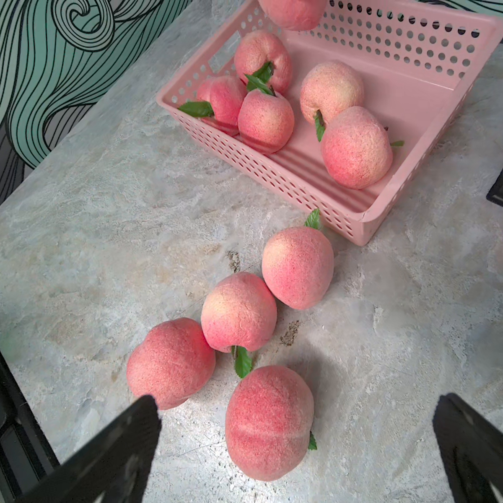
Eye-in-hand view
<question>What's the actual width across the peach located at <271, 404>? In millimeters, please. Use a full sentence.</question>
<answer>The peach located at <271, 404> has a width of 69 mm.</answer>
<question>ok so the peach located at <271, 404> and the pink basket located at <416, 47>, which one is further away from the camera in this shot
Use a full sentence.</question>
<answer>Depth comparison of the peach located at <271, 404> and the pink basket located at <416, 47>: the farther is the pink basket.</answer>
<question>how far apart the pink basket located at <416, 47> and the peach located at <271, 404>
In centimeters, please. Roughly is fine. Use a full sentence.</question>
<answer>The peach located at <271, 404> lies at a distance from the pink basket located at <416, 47> of about 41 cm.</answer>
